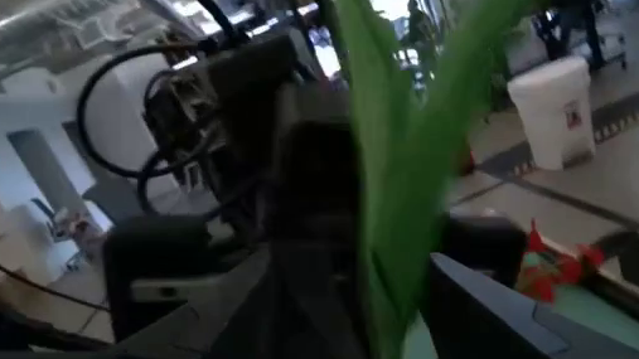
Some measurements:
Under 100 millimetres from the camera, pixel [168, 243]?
nope

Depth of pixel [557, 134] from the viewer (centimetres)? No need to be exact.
I'd estimate 261 centimetres.

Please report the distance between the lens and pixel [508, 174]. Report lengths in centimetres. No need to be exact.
292 centimetres from the camera.

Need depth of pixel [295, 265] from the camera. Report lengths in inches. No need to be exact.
6 inches, roughly.

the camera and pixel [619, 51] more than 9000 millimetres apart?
nope

